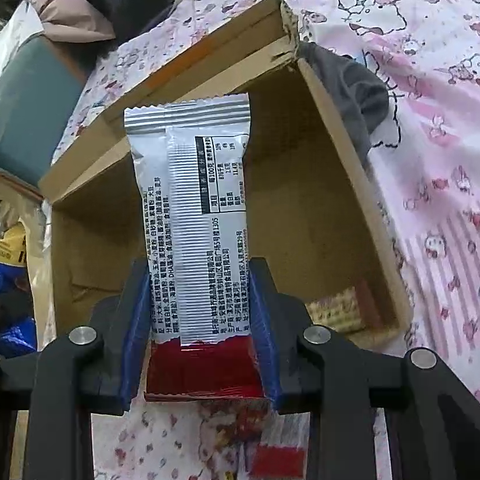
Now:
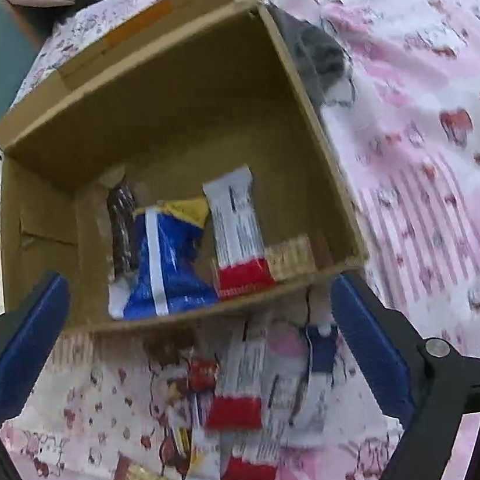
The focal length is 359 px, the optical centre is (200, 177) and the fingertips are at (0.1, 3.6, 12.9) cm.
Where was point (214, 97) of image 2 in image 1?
[259, 144]
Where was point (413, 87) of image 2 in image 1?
[459, 125]
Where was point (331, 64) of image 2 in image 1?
[375, 103]
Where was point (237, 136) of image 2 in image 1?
[283, 184]
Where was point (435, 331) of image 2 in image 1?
[475, 384]
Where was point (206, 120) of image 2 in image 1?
[251, 167]
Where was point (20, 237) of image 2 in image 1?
[71, 289]
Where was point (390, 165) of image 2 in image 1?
[437, 211]
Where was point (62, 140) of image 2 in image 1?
[110, 194]
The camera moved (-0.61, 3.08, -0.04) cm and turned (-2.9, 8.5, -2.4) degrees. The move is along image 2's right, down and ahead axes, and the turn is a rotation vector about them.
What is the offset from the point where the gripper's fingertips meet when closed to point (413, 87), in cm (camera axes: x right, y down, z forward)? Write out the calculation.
In image 1: (459, 125)
Lens distortion: too large to triangulate
Estimated depth ~ 26.7 cm
Right of the camera ~ 18.7 cm
Down from the camera ~ -7.9 cm
Offset = (right, down, depth) - fingertips = (18.7, -7.9, 26.7) - (0.1, 3.6, 12.9) = (18.6, -11.5, 13.8) cm
Would closing now pinch that exact spot? no
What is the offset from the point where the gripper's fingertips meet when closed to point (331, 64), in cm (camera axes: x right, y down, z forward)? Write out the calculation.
In image 1: (375, 103)
Lens distortion: too large to triangulate
Estimated depth ~ 31.8 cm
Right of the camera ~ 12.7 cm
Down from the camera ~ -11.0 cm
Offset = (right, down, depth) - fingertips = (12.7, -11.0, 31.8) - (0.1, 3.6, 12.9) = (12.6, -14.6, 18.9) cm
Would closing now pinch that exact spot? no
